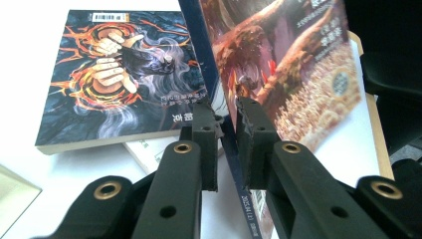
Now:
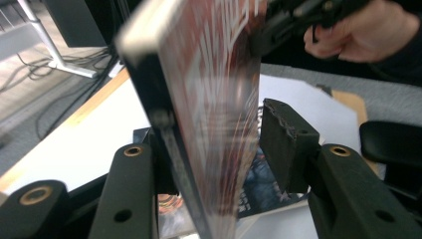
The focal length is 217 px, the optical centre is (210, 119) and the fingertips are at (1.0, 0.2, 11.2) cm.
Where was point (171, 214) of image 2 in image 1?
[118, 111]
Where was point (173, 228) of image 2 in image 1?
[119, 128]
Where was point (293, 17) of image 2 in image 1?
out of view
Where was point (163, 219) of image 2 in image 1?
[103, 116]
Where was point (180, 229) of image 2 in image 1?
[130, 131]
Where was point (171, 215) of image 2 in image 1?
[118, 112]
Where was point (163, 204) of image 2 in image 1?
[106, 98]
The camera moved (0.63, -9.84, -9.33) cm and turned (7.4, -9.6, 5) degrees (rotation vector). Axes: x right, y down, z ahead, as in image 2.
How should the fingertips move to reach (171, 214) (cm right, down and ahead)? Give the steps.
In image 1: (118, 111)
Lens distortion: small
Corrected for the turn = (118, 111) rotated by (-7.4, 9.6, -5) degrees = (159, 145)
Disparity in y = 145 - 214 = -69 px
Pixels from centre = 145 - 119 = 26 px
Depth = (focal length * move down - pixels from centre * move ahead) / disparity = (217 * (-9.84) - 26 * (-9.33)) / (-69) = (-2135.28 - (-242.58)) / (-69) = -1892.7 / (-69) = 27.4 cm
Right of the camera ~ -5.0 cm
Down from the camera ~ 12.2 cm
From the fingertips = (right, down, depth) - fingertips = (-5.0, 12.2, 27.4) - (1.0, 0.2, 11.2) = (-6.0, 12.0, 16.2) cm
Is that point where the fingertips would close? no
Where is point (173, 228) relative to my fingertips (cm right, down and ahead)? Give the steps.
In image 1: (119, 128)
Lens distortion: small
Corrected for the turn = (119, 128) rotated by (-7.4, 9.6, -5) degrees = (161, 161)
Disparity in y = 161 - 228 = -67 px
Pixels from centre = 161 - 119 = 42 px
Depth = (focal length * move down - pixels from centre * move ahead) / disparity = (217 * (-9.84) - 42 * (-9.33)) / (-67) = (-2135.28 - (-391.86)) / (-67) = -1743.42 / (-67) = 26.0 cm
Right of the camera ~ -4.5 cm
Down from the camera ~ 13.2 cm
From the fingertips = (right, down, depth) - fingertips = (-4.5, 13.2, 26.0) - (1.0, 0.2, 11.2) = (-5.5, 13.0, 14.8) cm
Is that point where the fingertips would close? no
